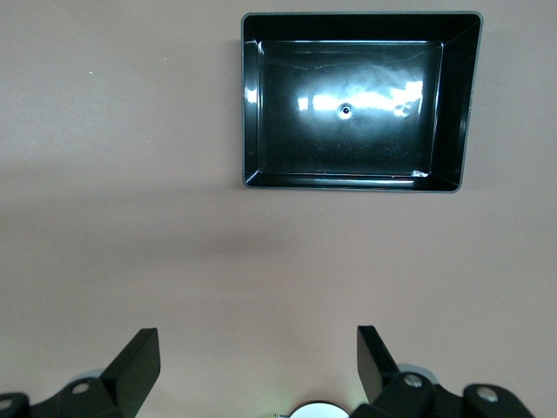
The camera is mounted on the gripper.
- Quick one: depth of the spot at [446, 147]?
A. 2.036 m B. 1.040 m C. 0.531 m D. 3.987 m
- C.
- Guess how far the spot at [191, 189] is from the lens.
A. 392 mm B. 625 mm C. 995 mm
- B.
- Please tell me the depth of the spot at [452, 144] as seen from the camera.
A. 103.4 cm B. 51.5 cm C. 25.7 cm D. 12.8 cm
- B.
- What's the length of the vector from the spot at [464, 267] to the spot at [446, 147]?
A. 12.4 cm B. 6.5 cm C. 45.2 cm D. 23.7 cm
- D.
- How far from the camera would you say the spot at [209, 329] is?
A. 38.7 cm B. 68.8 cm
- B.
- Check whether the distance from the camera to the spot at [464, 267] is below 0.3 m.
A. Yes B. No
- B.
